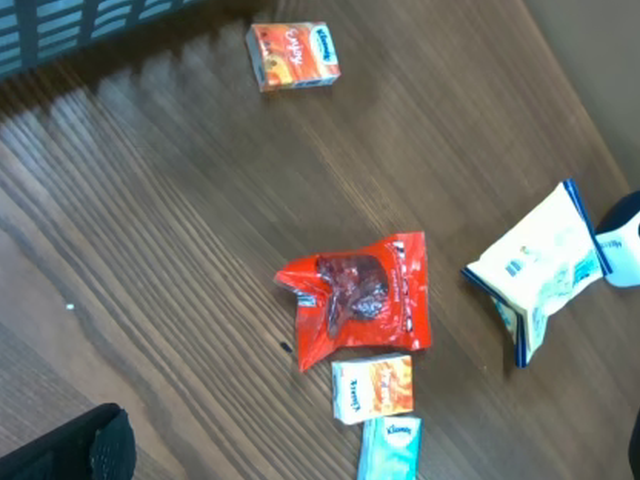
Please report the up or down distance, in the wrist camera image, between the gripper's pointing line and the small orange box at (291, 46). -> 43 mm up in the wrist view.
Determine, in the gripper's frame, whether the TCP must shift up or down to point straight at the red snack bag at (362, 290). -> Go down.
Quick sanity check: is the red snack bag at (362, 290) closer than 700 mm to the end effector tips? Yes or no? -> Yes.
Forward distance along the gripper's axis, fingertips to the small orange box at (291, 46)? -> It's 400 mm.
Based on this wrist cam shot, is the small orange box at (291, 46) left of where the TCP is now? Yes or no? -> Yes.
